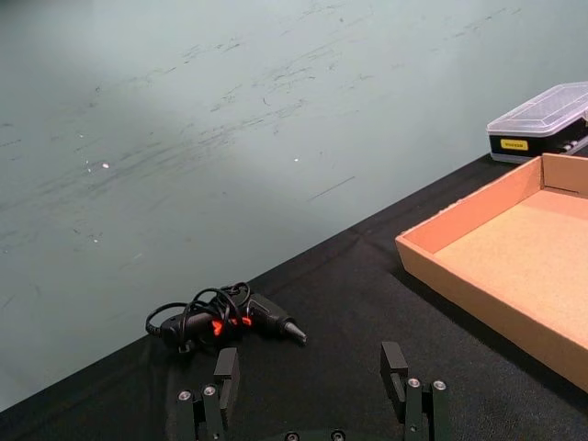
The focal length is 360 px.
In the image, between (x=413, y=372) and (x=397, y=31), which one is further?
(x=397, y=31)

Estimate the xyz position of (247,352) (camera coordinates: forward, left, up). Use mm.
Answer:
(342, 45, -130)

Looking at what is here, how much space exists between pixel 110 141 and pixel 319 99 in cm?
38.4

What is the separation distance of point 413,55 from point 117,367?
0.741 meters

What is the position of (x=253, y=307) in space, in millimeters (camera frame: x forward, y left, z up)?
(360, 42, -92)

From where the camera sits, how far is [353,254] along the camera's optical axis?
1.397ft

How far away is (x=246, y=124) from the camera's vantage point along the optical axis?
0.672 meters

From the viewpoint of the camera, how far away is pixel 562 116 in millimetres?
428

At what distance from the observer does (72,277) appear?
2.139ft

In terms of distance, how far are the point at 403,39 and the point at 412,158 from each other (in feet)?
0.801

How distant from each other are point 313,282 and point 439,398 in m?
0.264

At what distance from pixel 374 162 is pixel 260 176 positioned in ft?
0.824

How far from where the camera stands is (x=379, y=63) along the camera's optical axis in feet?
2.350

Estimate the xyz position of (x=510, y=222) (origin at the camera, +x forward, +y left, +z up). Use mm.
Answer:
(368, -220, -8)

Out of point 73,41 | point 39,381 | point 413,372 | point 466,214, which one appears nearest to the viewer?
point 413,372

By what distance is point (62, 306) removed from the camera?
2.168 ft

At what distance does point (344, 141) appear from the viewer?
743 mm

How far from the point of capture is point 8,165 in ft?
1.891

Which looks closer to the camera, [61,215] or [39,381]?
[61,215]

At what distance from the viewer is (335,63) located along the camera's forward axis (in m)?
0.689

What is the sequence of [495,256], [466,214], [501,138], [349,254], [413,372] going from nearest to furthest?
[413,372]
[495,256]
[466,214]
[349,254]
[501,138]

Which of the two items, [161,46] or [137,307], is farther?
[137,307]

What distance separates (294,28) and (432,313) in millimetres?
555
